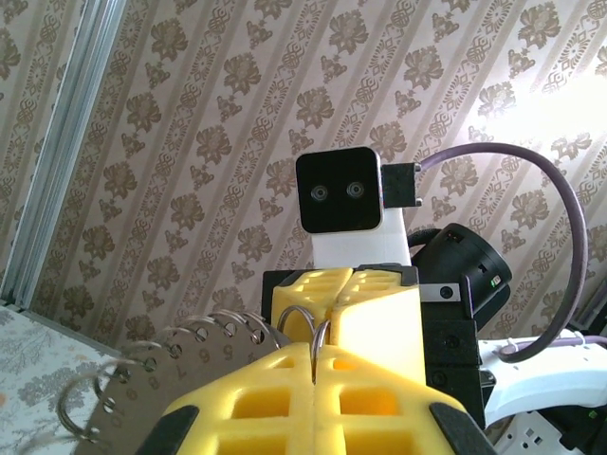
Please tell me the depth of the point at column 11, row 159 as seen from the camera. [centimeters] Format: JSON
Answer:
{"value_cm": 61.1}
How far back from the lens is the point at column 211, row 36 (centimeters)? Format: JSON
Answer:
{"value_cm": 63.9}
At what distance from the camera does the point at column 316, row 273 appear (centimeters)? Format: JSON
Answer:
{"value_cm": 16.0}
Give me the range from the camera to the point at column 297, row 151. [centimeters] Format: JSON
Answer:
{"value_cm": 66.4}
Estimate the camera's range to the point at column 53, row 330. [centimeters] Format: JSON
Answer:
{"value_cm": 67.5}
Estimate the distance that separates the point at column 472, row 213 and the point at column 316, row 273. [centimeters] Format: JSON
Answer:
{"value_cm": 58.6}
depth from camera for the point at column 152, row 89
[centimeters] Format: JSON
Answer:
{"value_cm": 66.2}
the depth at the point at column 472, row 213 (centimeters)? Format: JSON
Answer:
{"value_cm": 66.4}
